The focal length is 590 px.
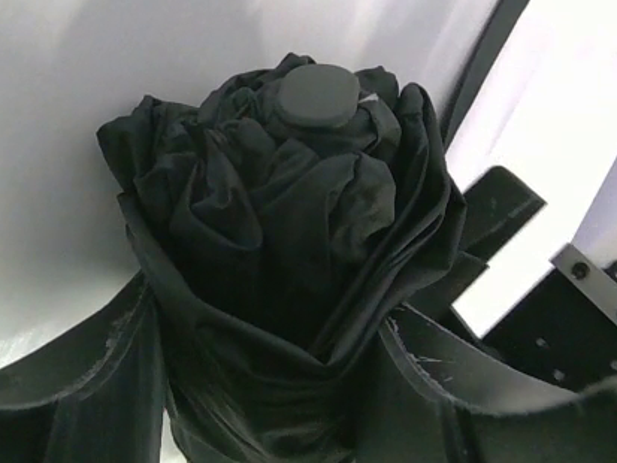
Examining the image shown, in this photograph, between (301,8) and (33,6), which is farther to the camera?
(301,8)

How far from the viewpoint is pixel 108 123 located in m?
0.115

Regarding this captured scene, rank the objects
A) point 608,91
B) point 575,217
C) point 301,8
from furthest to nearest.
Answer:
point 575,217 → point 608,91 → point 301,8

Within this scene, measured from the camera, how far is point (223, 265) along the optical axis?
4.02 inches

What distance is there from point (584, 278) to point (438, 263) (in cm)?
11.2

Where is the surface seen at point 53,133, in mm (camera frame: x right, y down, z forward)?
(-50, -19, 110)

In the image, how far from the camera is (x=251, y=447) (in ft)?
0.388

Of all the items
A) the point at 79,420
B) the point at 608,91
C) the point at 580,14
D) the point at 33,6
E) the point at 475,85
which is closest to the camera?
the point at 79,420

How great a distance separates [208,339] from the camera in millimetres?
100

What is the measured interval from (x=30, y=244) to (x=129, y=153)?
0.029 m

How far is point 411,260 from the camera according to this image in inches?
4.36

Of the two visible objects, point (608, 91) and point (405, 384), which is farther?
point (608, 91)

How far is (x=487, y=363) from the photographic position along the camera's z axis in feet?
0.286

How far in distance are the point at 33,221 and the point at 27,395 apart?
56 mm

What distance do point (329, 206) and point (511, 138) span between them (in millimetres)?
281

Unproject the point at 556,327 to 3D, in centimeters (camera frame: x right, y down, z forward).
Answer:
(8.3, 3.2, 20.2)

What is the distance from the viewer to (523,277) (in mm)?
580

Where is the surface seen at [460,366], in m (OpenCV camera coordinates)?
(0.021, 0.019, 0.084)

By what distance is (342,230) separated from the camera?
10.2 cm

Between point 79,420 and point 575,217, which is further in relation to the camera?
point 575,217

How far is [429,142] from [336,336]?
0.134 feet

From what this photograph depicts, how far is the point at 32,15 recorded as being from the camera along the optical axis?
96 mm

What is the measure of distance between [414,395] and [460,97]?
20.9cm
